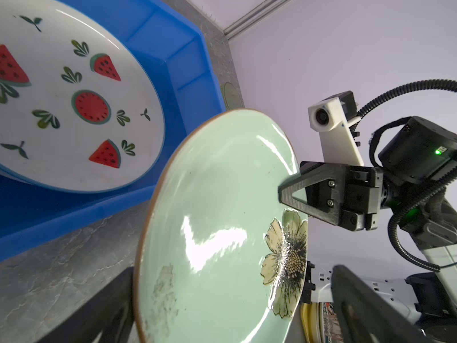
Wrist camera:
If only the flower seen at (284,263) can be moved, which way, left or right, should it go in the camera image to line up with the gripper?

left

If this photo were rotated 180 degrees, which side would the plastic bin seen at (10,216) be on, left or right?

right

